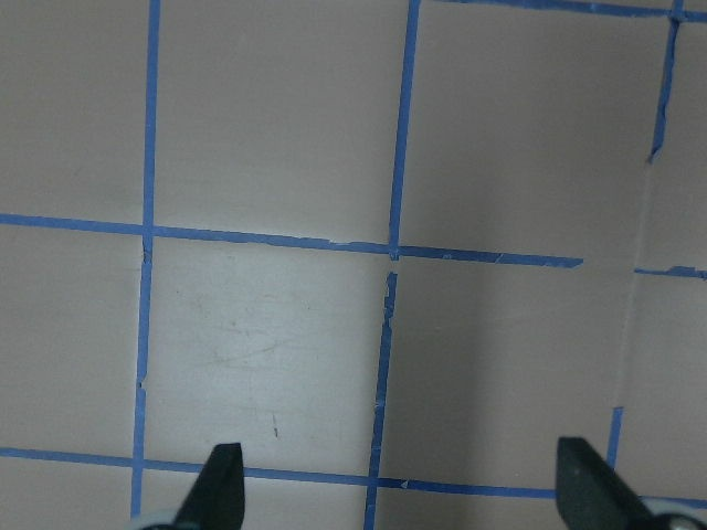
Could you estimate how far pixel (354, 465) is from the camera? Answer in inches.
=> About 20.6 in.
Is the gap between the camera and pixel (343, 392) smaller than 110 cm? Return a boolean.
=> True
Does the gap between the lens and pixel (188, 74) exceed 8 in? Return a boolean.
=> True
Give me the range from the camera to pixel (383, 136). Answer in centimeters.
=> That's 48.7 cm.
